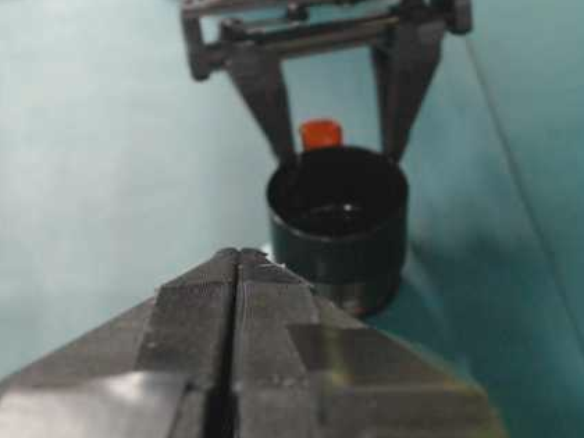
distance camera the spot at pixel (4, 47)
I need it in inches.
27.2 inches
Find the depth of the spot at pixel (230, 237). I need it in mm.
510 millimeters
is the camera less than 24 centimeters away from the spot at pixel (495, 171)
Nope
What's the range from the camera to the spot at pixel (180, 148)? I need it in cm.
57.7 centimeters
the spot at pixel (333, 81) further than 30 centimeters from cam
Yep
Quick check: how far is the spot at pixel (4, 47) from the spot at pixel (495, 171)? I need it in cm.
39.7 centimeters
